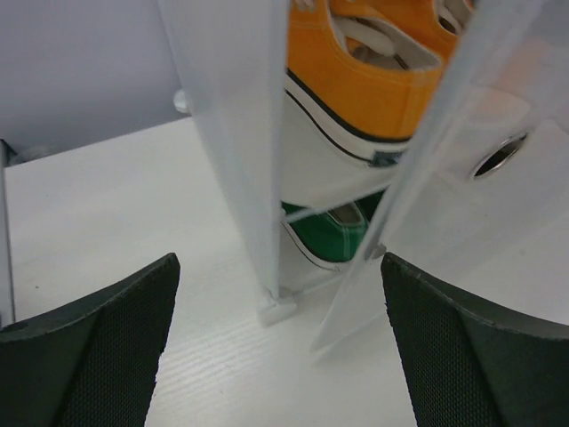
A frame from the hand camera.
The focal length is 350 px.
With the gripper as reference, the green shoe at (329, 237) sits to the right.
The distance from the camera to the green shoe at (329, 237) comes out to 290mm.
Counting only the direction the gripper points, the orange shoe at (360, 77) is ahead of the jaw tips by 101mm.
